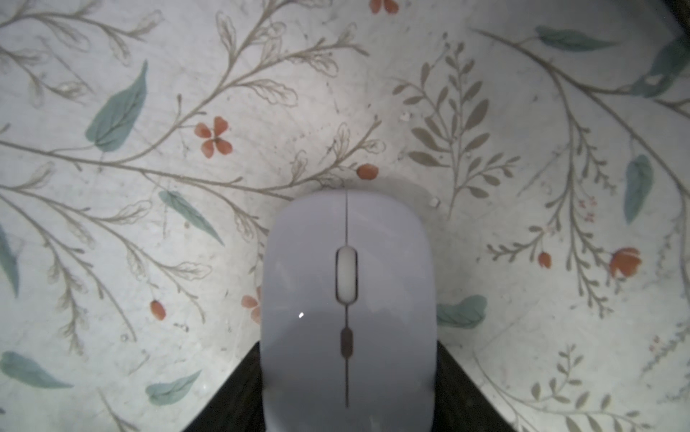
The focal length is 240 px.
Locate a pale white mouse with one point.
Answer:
(347, 299)

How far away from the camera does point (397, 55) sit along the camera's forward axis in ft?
0.277

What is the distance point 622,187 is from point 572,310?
0.047 m

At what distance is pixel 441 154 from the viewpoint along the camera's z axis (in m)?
0.089

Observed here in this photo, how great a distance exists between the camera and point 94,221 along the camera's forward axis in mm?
94

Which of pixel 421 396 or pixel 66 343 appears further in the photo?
pixel 66 343

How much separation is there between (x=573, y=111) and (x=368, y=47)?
0.075 meters

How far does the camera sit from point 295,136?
0.089 meters

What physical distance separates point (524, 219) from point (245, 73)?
0.374 feet

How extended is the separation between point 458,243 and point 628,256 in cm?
6.5

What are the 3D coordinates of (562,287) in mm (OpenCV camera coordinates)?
(85, 26, 94)

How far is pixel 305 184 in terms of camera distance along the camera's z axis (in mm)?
91

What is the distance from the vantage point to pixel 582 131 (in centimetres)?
8.7

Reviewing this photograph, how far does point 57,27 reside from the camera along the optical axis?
8.5cm

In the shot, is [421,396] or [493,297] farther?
[493,297]

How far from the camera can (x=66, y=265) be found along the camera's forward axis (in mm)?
96

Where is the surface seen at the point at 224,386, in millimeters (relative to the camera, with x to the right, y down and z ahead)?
(-35, 47, 70)
